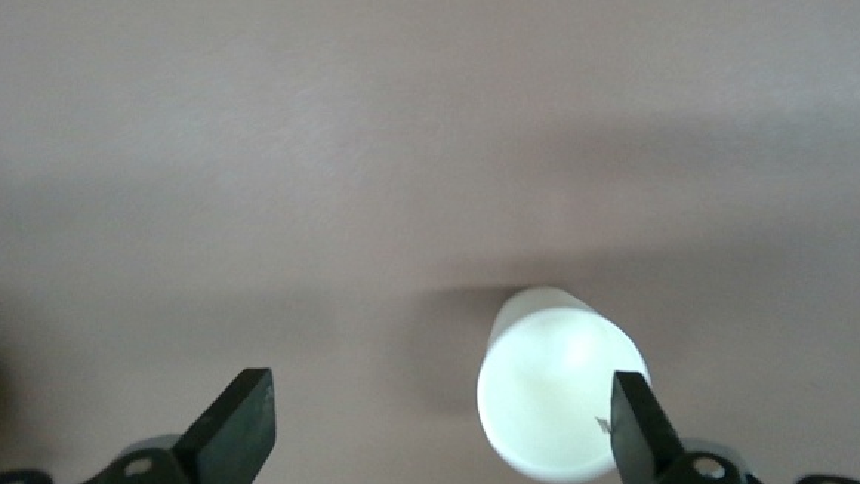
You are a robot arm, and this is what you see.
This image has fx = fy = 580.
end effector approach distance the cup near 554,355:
136 millimeters
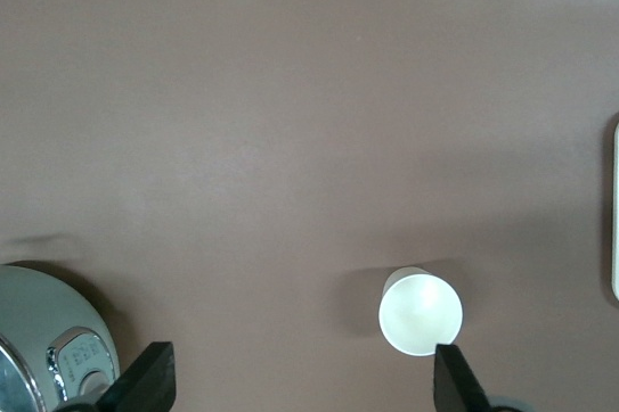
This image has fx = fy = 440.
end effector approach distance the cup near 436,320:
267 millimeters
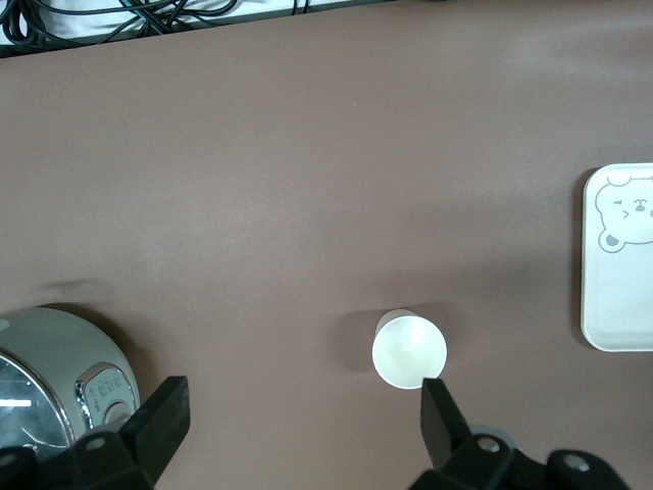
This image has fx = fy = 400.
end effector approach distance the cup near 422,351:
271 millimeters
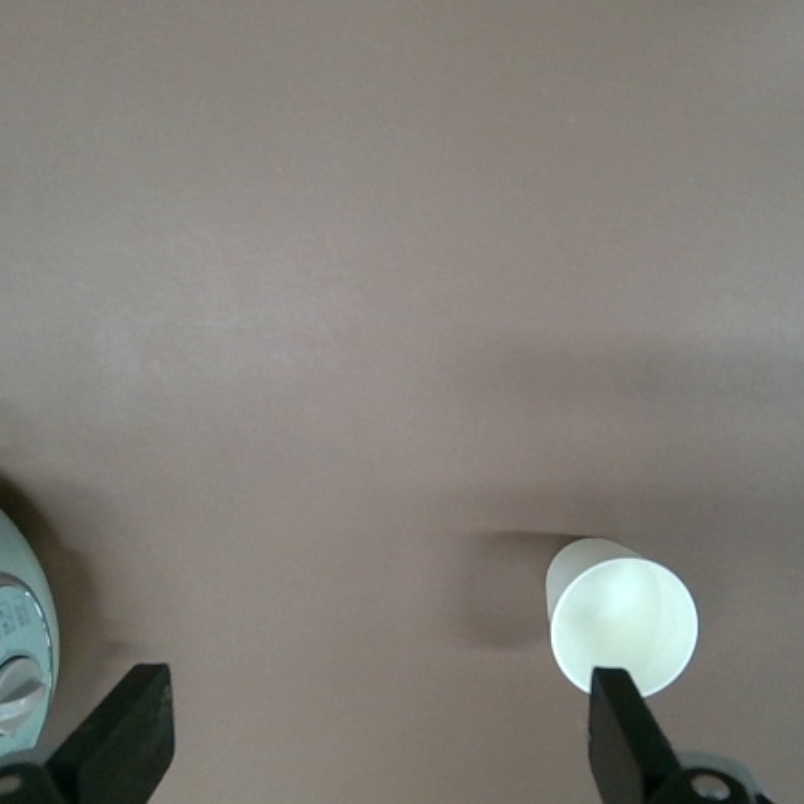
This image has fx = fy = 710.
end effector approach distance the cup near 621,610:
255 millimeters
